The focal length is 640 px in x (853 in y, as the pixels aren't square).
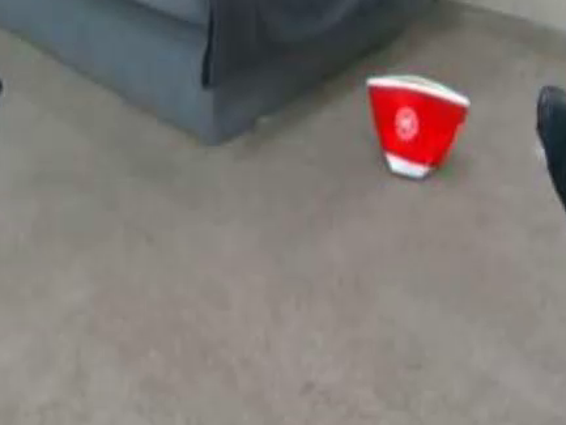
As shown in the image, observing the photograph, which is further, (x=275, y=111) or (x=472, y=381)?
(x=275, y=111)

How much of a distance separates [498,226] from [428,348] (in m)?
0.227

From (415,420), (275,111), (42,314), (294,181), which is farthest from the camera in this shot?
(275,111)

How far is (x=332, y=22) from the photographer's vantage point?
1.128 metres

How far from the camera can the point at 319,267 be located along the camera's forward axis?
85.5 cm

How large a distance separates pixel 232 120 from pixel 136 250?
0.874 ft

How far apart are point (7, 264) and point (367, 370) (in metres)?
0.497

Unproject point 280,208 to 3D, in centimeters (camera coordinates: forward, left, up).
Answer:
(94.5, 0.6, 0.5)

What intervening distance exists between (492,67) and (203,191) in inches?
24.72

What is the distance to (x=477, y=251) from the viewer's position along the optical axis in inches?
34.45

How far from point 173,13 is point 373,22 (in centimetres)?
46.1

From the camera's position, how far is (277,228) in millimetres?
915

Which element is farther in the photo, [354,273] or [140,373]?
[354,273]

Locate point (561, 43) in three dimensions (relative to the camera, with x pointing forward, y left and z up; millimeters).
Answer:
(1337, -564, 259)

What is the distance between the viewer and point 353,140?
1.081m

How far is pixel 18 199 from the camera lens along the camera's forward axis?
0.971 metres

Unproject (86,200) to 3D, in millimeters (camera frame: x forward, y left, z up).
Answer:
(968, 304, 13)

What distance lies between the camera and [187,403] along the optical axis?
0.703 meters

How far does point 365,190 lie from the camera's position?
0.975 meters

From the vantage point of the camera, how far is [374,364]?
73.9cm

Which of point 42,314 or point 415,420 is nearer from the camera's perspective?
point 415,420

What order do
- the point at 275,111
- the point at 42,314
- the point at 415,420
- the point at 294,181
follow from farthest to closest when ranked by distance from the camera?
the point at 275,111
the point at 294,181
the point at 42,314
the point at 415,420

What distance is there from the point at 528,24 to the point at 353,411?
37.80 inches
